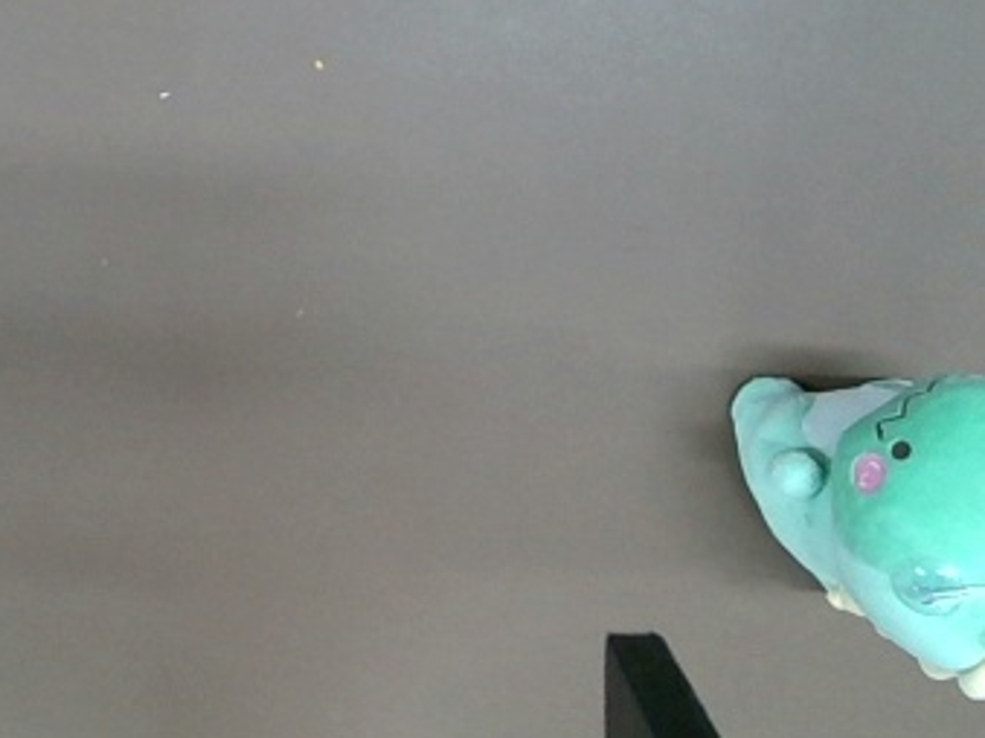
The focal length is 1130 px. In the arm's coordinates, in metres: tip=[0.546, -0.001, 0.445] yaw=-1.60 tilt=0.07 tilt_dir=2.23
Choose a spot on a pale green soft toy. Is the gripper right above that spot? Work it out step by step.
Pale green soft toy: at (934, 498)
Going straight down, the gripper lands at: (364, 227)
Error right in the image ≈ 0.235 m
Error up in the image ≈ -0.088 m
Image right, in the arm's axes = (cos(yaw), sin(yaw)) = (cos(-1.60), sin(-1.60)) = (-0.029, -1.000)
Image up, in the arm's axes = (-sin(yaw), cos(yaw)) = (1.000, -0.029)
Move = error right × image right + error up × image up = 0.235 × (-0.029, -1.000) + (-0.088) × (1.000, -0.029) = (-0.095, -0.232) m
Target = tip + move = (0.546, -0.001) + (-0.095, -0.232) = (0.451, -0.233) m
Length of the move = √((-0.095)² + (-0.232)²) = 0.251 m
Lined up (within 0.02 m)? 0.251 ≥ 0.02, so no
